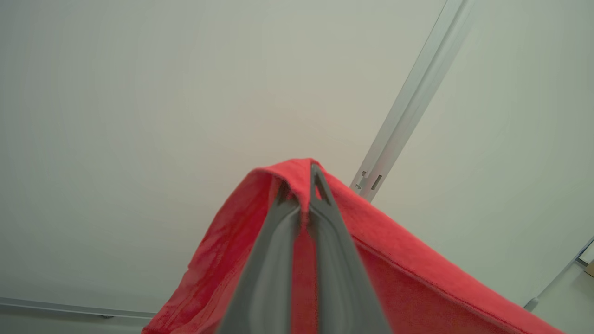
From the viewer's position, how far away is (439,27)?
0.29m

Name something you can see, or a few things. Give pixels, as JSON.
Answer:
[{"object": "garment", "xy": [408, 287]}]

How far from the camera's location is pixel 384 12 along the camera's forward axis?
0.29 meters

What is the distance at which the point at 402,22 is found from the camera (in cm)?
29.9

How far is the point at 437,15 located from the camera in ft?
0.91

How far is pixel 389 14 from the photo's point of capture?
0.29m
